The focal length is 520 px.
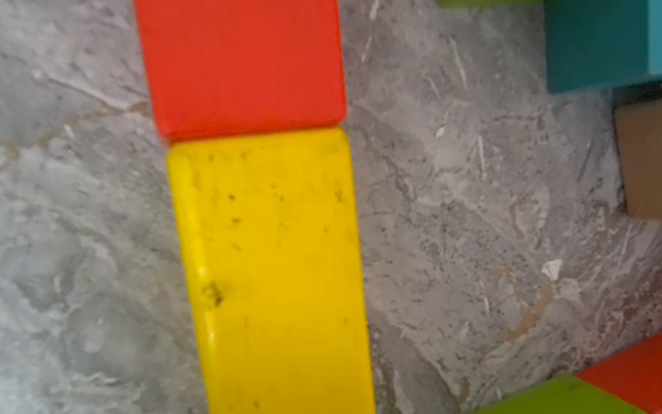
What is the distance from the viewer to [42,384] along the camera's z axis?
103 mm

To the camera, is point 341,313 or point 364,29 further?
point 364,29

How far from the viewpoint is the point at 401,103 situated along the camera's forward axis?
0.123 metres

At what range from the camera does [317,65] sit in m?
0.087

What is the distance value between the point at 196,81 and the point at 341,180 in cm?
2.6

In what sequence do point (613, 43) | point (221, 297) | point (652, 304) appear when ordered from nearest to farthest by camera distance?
point (221, 297) < point (613, 43) < point (652, 304)

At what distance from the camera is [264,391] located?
86 millimetres

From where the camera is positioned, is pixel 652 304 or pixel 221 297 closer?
pixel 221 297

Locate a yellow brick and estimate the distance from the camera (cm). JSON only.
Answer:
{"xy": [276, 315], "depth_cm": 8.7}

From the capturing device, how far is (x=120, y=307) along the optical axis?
107 millimetres

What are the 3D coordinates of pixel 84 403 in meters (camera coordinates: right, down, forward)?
(-0.049, 0.038, 0.105)

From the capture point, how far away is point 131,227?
0.351 ft

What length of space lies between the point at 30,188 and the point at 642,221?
153mm

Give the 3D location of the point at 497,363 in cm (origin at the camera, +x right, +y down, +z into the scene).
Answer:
(4.5, 4.0, 13.4)

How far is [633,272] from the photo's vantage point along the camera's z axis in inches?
5.76

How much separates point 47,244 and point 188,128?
42mm

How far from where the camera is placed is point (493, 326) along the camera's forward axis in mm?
133

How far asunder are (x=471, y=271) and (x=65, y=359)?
3.64 inches
